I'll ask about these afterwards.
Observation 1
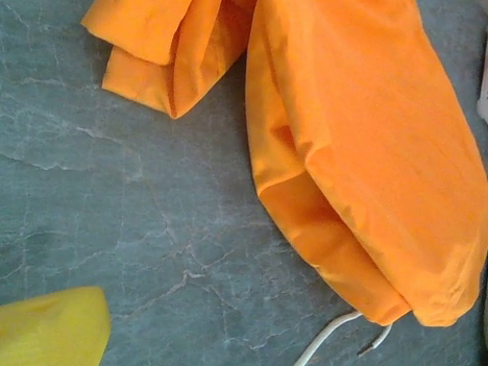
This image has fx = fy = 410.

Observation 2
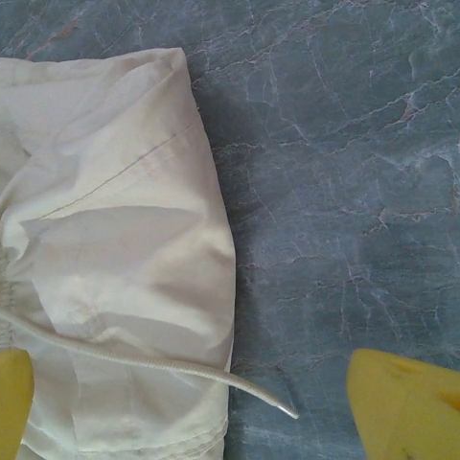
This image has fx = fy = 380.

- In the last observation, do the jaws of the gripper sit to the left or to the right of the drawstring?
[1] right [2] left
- 1
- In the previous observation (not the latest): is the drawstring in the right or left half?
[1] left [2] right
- 2
